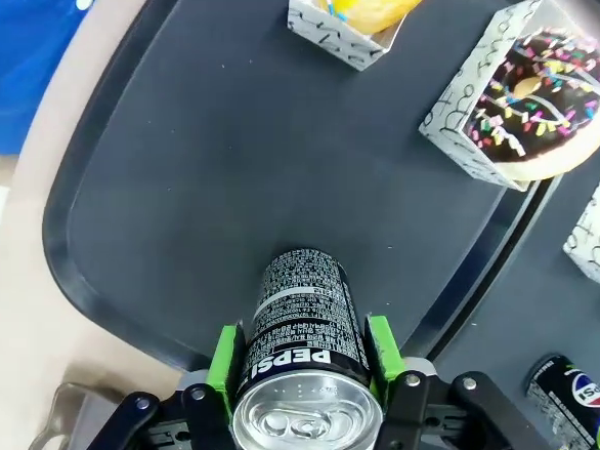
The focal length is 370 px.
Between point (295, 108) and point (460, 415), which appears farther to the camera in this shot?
point (295, 108)

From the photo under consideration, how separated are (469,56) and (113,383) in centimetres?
33.6

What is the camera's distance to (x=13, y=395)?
24.1cm

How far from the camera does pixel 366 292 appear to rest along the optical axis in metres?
0.23

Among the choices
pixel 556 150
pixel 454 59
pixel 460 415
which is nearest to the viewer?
pixel 460 415

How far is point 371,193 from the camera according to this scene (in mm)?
216

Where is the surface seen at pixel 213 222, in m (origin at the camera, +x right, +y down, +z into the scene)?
(-0.051, -0.001, 0.213)

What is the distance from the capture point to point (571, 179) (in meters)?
0.22

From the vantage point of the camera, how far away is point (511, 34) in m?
0.16

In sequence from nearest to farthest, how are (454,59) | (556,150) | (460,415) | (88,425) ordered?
(460,415) < (556,150) < (454,59) < (88,425)

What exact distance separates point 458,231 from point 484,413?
161mm

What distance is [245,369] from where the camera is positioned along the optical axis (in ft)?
0.39

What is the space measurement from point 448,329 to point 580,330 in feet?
0.50

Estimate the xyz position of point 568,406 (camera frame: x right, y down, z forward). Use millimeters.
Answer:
(209, 138, 207)

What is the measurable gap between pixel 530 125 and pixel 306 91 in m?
0.12

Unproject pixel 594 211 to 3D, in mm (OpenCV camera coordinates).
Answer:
(226, -11, 221)

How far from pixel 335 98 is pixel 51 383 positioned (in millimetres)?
306

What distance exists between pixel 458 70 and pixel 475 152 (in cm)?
7.0

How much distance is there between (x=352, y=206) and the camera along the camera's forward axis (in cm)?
21.7

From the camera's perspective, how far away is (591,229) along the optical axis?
0.22m

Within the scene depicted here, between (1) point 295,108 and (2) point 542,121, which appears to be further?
(1) point 295,108

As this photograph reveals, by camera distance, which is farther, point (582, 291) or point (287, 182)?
point (582, 291)

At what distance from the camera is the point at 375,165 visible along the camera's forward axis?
0.21 metres
